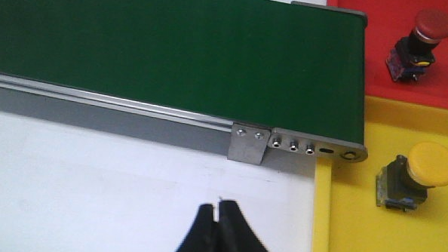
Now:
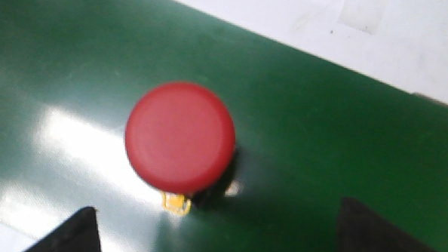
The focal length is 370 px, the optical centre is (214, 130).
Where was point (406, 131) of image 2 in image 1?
[257, 14]
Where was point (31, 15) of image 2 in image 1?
out of view
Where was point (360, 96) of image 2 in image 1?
[231, 3]
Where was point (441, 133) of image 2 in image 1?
[274, 12]
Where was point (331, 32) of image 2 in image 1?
hidden
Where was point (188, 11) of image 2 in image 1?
out of view
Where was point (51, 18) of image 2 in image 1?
out of view
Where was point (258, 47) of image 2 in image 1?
out of view
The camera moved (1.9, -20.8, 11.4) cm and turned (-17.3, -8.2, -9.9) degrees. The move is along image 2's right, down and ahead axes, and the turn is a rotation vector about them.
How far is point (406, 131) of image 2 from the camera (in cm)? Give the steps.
Same point in image 1: (257, 14)
Lens distortion: small
Without the rotation = (257, 14) rotated by (17.3, 8.2, 9.9) degrees = (358, -116)
Shift in y = -116 - 131 = -247 px
Pixels from centre = -116 - 130 = -246 px
Depth = (focal length × move down - pixels from centre × move ahead) / shift = (370 × (-20.8) - (-246) × 11.4) / (-247) = (-7696 - (-2804.4)) / (-247) = -4891.6 / (-247) = 19.8 cm
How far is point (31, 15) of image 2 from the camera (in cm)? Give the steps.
Same point in image 1: out of view, so can't triangulate
Depth by eye ≈ 22.0 cm
